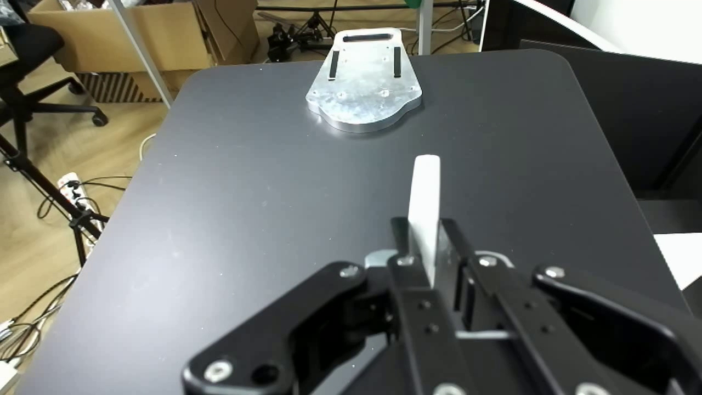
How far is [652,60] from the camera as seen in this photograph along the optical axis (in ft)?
2.924

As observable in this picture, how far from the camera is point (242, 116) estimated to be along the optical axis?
2.278 ft

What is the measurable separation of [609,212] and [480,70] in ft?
1.116

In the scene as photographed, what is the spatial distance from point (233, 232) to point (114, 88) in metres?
2.003

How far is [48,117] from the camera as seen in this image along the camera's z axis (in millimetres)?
2148

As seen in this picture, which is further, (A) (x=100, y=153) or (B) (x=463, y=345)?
(A) (x=100, y=153)

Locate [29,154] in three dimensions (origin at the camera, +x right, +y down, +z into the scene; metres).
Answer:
(-1.567, -0.217, 1.955)

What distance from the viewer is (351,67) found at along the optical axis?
2.376 ft

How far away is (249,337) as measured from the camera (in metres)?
0.093

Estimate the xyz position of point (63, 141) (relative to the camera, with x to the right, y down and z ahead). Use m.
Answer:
(-1.436, -0.287, 1.998)

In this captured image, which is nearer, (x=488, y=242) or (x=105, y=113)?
(x=488, y=242)

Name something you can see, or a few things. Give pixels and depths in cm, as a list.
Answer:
- spoon handle (425, 200): 17.0 cm

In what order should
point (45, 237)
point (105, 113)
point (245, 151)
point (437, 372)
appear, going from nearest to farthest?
point (437, 372) → point (245, 151) → point (45, 237) → point (105, 113)

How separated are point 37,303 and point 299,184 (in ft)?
4.565

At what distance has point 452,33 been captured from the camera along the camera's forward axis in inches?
95.46

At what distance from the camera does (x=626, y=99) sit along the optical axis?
3.095 feet

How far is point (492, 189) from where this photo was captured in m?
0.540

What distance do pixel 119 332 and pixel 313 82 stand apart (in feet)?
1.656
